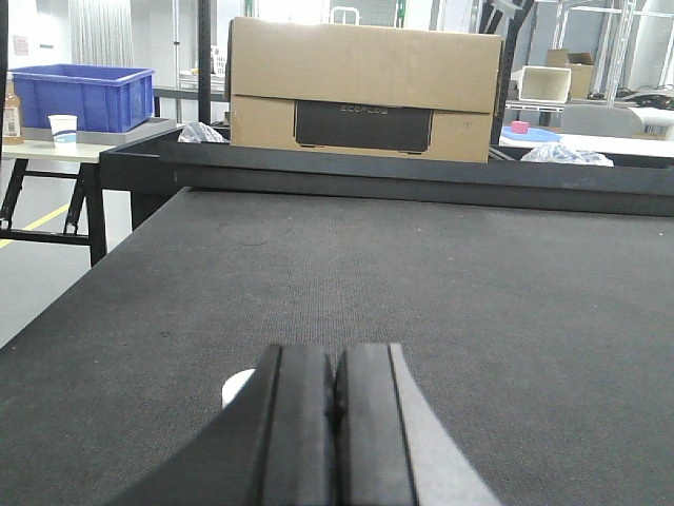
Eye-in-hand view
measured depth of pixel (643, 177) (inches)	36.4
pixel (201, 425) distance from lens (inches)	13.0
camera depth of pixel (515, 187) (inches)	36.2
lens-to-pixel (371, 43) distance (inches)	34.8
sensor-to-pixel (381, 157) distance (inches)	35.2
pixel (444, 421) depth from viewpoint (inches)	13.7
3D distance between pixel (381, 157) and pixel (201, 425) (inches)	25.2
